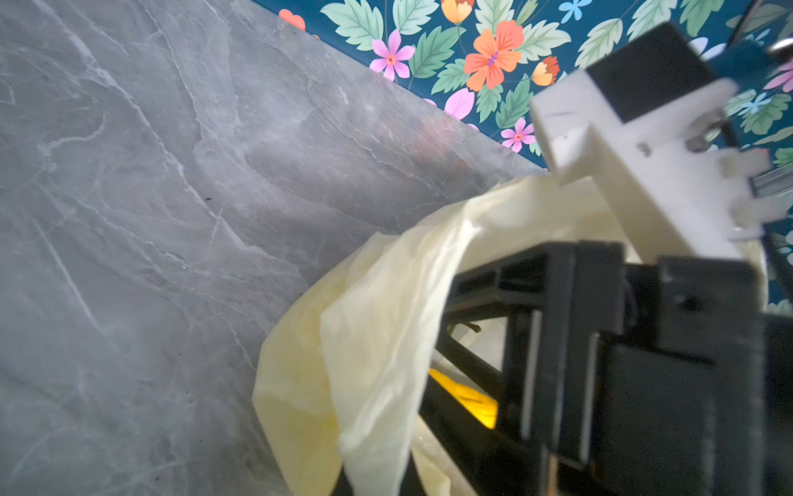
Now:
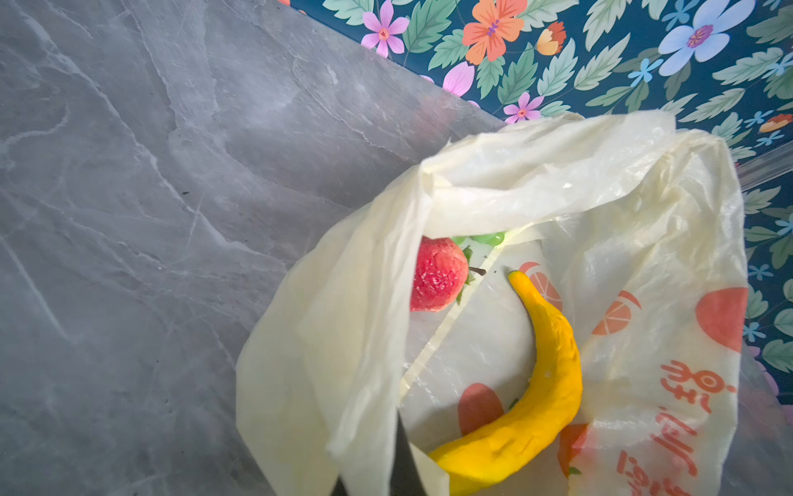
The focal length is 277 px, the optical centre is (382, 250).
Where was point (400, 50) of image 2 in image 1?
[406, 75]
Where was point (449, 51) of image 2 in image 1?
[452, 77]
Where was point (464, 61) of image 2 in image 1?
[464, 87]
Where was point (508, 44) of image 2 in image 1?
[506, 73]
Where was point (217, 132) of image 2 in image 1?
[238, 144]
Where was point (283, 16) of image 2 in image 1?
[299, 40]
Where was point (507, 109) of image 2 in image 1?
[504, 133]
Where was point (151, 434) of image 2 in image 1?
[173, 422]
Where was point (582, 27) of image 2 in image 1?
[574, 62]
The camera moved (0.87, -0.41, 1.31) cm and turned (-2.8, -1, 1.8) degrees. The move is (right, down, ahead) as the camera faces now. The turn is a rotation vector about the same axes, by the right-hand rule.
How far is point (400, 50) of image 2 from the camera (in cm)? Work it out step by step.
In image 1: (406, 75)
Lens distortion: small, but non-square pixels can throw off triangulation
Estimated depth ~ 37.0 cm
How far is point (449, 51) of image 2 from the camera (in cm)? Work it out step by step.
In image 1: (452, 77)
Lens distortion: small, but non-square pixels can throw off triangulation
Estimated depth ~ 37.2 cm
